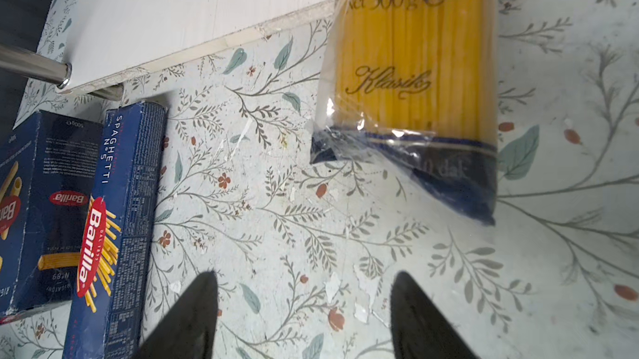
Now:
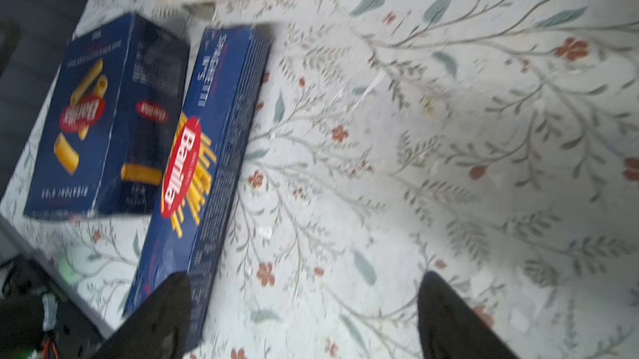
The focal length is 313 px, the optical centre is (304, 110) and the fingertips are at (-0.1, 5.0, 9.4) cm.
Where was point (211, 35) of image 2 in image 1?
[111, 116]
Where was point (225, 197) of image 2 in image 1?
[136, 263]
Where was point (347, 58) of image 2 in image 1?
[224, 112]
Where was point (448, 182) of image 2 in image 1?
[302, 204]
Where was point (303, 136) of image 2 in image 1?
[198, 190]
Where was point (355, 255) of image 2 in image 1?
[243, 289]
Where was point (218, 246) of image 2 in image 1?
[137, 311]
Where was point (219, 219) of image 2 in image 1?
[134, 285]
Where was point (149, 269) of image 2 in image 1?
[70, 350]
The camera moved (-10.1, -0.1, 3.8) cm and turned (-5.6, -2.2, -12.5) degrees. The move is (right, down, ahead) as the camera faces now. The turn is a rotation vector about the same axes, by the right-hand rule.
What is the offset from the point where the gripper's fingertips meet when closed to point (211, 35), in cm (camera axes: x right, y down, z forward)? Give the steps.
In image 1: (111, 116)
Lens distortion: small
Corrected for the turn = (111, 116) rotated by (5.6, 2.2, 12.5) degrees = (132, 46)
Shift in x = 132 − 211 = -79 px
Pixels from centre = 132 − 304 = -172 px
Depth = (focal length × move right − pixels from centre × move ahead) / shift = (313 × (-10.1) − (-172) × 3.8) / (-79) = (-3161.3 − (-653.6)) / (-79) = -2507.7 / (-79) = 31.7 cm
Right of the camera ≈ -9.4 cm
Down from the camera ≈ -7.2 cm
Offset = (right, down, depth) − fingertips = (-9.4, -7.2, 31.7) − (-0.1, 5.0, 9.4) = (-9.3, -12.2, 22.3) cm
If I closed now, would that point be between the fingertips? no
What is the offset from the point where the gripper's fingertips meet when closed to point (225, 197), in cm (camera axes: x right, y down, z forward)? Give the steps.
In image 1: (136, 263)
Lens distortion: small
Corrected for the turn = (136, 263) rotated by (5.6, 2.2, 12.5) degrees = (133, 188)
Shift in x = 133 − 225 = -92 px
Pixels from centre = 133 − 304 = -171 px
Depth = (focal length × move right − pixels from centre × move ahead) / shift = (313 × (-10.1) − (-171) × 3.8) / (-92) = (-3161.3 − (-649.8)) / (-92) = -2511.5 / (-92) = 27.3 cm
Right of the camera ≈ -6.9 cm
Down from the camera ≈ 7.1 cm
Offset = (right, down, depth) − fingertips = (-6.9, 7.1, 27.3) − (-0.1, 5.0, 9.4) = (-6.8, 2.1, 17.9) cm
If I closed now, would that point be between the fingertips? no
